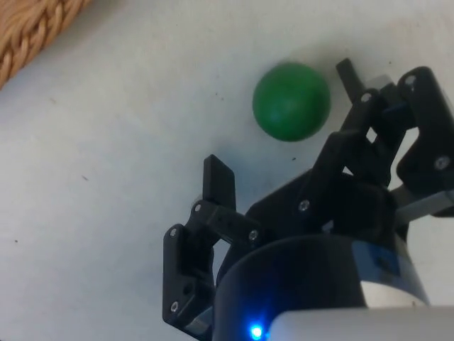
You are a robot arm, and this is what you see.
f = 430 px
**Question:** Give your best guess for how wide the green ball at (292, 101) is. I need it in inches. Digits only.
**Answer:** 1.7

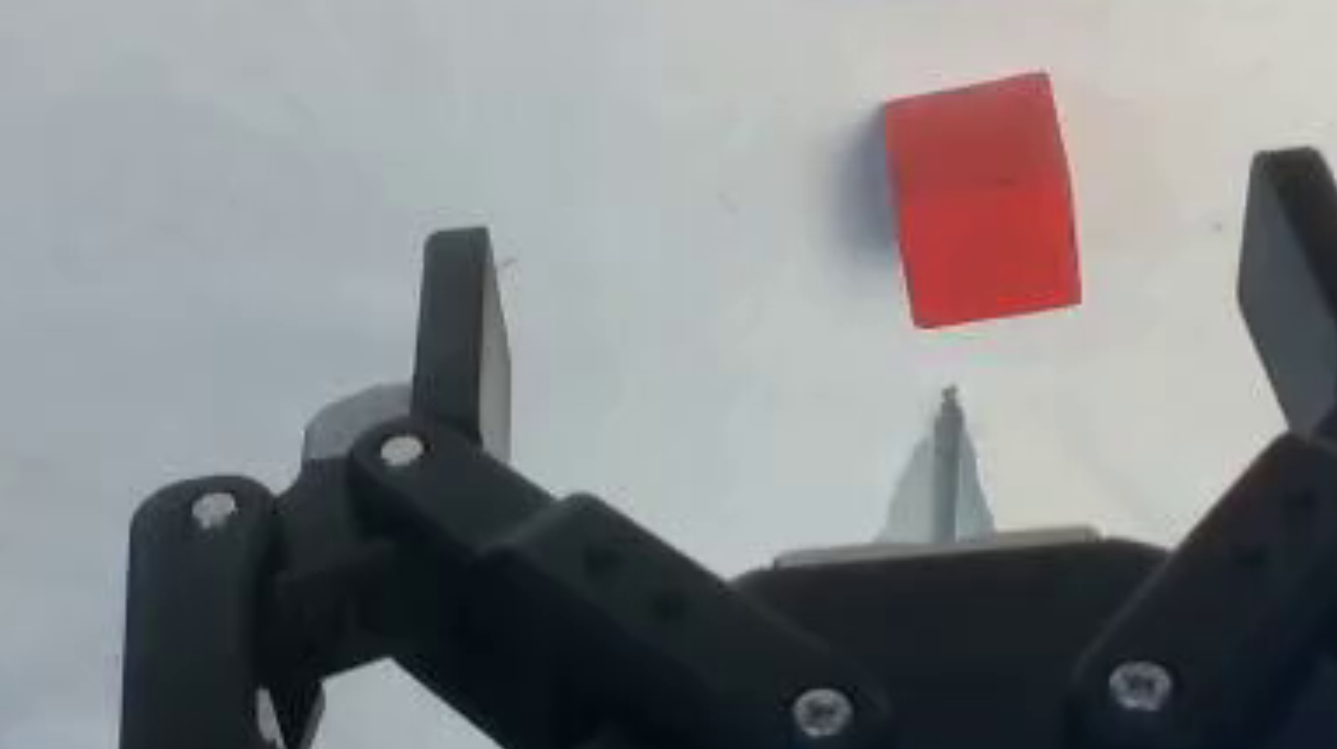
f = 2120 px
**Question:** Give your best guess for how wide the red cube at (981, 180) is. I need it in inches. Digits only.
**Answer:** 1.8

